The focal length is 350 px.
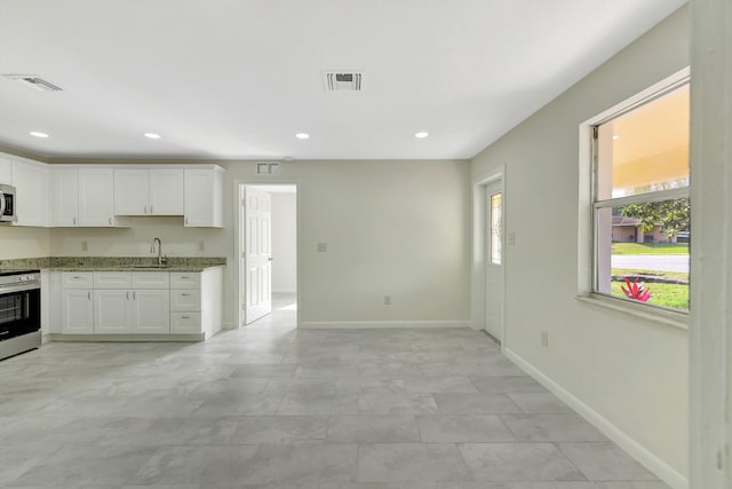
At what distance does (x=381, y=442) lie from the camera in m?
2.15

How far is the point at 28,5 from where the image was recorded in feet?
5.64

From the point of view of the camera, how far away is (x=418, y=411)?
252cm

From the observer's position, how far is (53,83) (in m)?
2.50

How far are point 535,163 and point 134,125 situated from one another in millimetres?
3817

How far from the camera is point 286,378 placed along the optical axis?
3.12m

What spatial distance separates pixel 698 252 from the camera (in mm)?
433

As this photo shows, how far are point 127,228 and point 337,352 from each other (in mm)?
3399

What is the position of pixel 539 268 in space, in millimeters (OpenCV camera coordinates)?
(1526, 212, 3039)

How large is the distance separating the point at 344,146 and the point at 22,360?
415 cm

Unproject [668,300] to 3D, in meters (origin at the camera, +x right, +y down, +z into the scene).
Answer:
(1.71, 0.32, 1.95)

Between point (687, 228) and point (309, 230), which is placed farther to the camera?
point (309, 230)

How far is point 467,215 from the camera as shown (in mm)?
4852

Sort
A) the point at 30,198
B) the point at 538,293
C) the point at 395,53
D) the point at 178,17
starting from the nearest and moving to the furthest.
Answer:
the point at 178,17 → the point at 395,53 → the point at 538,293 → the point at 30,198

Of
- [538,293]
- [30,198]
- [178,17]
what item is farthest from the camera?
[30,198]

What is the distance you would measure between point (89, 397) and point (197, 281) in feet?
5.50

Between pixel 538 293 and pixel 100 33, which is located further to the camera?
pixel 538 293

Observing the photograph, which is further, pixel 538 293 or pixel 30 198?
pixel 30 198

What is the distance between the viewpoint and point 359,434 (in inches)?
88.1

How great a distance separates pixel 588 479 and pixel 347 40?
277cm

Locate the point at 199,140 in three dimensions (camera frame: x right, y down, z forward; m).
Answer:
(-1.87, -1.17, 3.88)

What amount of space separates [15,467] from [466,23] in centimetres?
351

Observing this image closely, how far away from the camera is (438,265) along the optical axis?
4859 mm
